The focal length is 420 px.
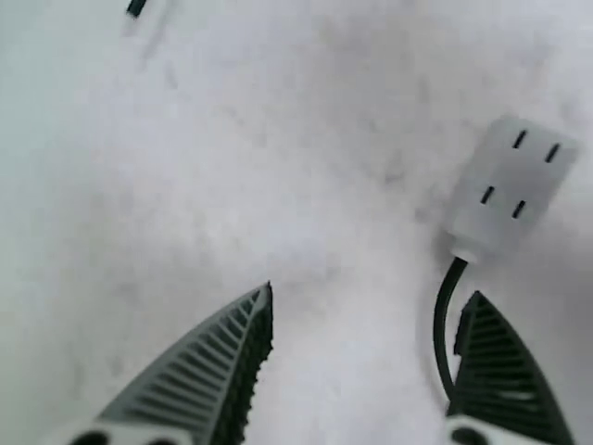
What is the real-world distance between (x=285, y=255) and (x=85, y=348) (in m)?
0.11

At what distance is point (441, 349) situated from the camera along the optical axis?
167 millimetres

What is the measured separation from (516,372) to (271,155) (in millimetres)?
116

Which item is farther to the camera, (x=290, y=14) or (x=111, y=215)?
(x=111, y=215)

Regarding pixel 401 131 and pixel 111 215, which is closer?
pixel 401 131

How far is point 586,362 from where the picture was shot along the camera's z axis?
163mm

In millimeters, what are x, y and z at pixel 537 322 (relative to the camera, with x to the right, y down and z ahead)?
(97, 41, 164)

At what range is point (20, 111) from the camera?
0.19 meters

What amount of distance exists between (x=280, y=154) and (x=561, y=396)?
0.15m

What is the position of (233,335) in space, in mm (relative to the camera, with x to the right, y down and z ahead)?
(-14, 29, 105)

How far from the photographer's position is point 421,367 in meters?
0.17

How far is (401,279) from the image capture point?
0.17 metres

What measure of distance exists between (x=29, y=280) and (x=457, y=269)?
7.58 inches

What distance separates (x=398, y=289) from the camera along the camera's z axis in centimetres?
17.1

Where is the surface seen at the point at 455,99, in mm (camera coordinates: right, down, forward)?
(63, -44, 158)

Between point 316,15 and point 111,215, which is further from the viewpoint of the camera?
point 111,215

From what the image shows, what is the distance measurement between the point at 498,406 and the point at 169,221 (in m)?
0.14

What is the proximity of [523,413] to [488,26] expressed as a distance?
132 millimetres

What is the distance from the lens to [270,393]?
18.6cm

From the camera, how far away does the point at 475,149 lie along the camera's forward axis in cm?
15.9

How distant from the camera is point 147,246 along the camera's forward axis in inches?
7.39
